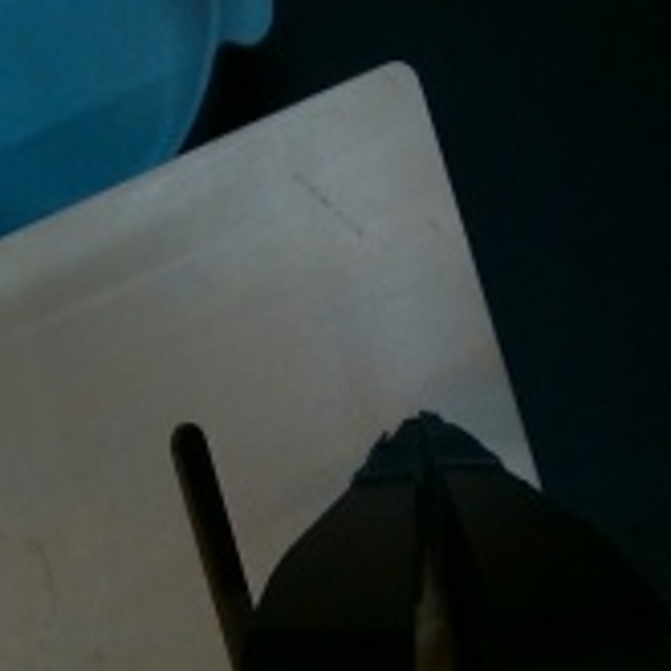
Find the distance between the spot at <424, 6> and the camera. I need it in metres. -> The estimated depth of the spot at <424, 6> from the camera is 0.271 m.
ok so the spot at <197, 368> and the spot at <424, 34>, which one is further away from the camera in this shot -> Between the spot at <197, 368> and the spot at <424, 34>, the greater distance from the camera belongs to the spot at <424, 34>.
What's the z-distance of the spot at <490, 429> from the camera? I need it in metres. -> From where the picture was taken, the spot at <490, 429> is about 0.132 m away.
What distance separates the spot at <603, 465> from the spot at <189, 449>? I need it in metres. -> Taking depth into account, the spot at <603, 465> and the spot at <189, 449> are 0.180 m apart.
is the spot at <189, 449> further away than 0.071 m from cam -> Yes
